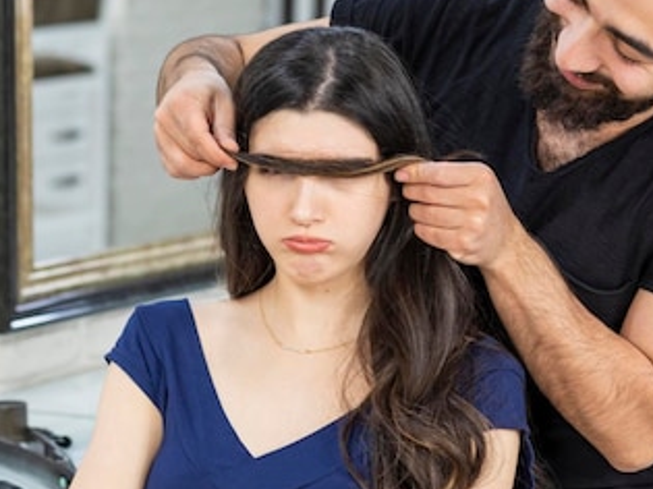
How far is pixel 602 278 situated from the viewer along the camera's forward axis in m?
2.37

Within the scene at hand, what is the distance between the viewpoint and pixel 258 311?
2.30 meters

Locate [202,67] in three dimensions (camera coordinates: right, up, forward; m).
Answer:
(-0.14, 0.20, 2.46)

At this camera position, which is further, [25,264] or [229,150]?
[25,264]

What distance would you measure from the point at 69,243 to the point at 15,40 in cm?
34

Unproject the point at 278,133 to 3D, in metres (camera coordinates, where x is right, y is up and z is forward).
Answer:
(-0.05, 0.11, 2.19)

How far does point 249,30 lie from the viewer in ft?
11.6

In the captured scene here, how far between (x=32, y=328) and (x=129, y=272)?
0.71ft

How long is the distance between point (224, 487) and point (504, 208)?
0.39m

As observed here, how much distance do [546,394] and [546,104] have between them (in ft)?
1.03

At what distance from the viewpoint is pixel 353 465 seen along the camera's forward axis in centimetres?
217

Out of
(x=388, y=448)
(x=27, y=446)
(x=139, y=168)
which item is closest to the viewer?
(x=388, y=448)

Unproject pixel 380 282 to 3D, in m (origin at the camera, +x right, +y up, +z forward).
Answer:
(0.06, -0.04, 2.27)

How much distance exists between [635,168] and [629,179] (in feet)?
0.04

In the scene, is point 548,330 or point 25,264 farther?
point 25,264

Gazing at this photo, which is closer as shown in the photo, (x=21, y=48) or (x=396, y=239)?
(x=396, y=239)

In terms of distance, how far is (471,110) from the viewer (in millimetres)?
2459

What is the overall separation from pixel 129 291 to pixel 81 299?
0.11 m

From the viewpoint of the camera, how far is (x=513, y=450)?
220 cm

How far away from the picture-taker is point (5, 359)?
3.25m

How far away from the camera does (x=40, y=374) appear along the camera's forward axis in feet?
10.9

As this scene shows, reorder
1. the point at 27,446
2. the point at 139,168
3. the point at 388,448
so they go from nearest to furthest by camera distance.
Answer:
1. the point at 388,448
2. the point at 27,446
3. the point at 139,168

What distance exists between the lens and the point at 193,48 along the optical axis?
256cm
